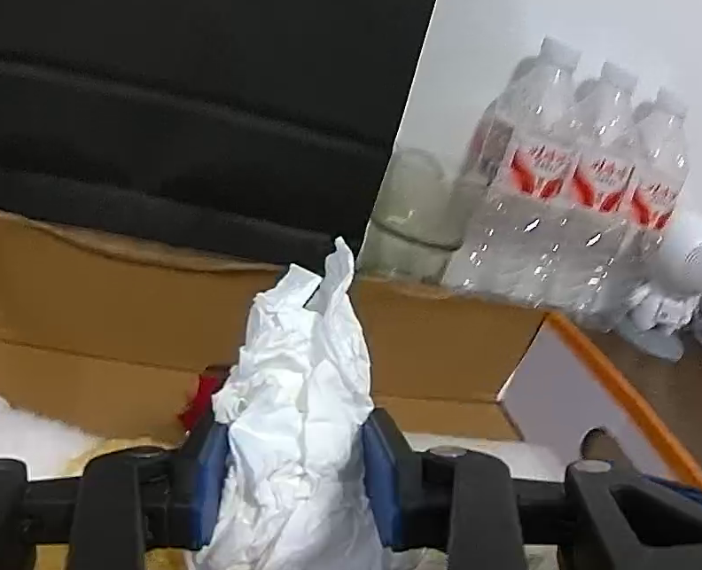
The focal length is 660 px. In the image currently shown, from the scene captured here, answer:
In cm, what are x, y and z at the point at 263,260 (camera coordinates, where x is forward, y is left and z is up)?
(40.9, 5.4, 1.5)

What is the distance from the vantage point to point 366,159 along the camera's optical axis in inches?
15.38

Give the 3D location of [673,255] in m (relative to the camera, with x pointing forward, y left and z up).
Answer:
(0.553, -0.295, 0.024)

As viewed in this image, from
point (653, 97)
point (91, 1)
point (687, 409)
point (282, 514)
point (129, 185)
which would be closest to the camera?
point (282, 514)

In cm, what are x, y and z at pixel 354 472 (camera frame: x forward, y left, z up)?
(13.4, -0.1, -3.9)

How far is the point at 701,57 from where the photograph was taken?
532 millimetres

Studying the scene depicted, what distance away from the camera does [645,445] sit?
0.293m

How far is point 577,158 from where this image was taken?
49.8cm

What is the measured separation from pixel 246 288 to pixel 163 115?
120 mm

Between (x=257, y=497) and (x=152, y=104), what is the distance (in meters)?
0.290

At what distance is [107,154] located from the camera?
36.6 cm

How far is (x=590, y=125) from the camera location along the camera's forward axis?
0.505 metres

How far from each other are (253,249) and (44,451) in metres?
0.232

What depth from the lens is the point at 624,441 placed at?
1.010ft

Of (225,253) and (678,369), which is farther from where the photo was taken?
(678,369)

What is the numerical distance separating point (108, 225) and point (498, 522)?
349mm

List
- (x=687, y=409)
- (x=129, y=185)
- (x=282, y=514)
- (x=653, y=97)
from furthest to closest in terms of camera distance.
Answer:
(x=653, y=97)
(x=687, y=409)
(x=129, y=185)
(x=282, y=514)

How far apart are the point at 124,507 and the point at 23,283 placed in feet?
0.833

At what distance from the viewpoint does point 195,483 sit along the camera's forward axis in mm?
101

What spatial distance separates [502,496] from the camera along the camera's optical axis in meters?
0.090

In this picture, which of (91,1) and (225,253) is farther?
(225,253)

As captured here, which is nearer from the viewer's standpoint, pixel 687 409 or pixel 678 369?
pixel 687 409

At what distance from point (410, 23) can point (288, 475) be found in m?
0.299
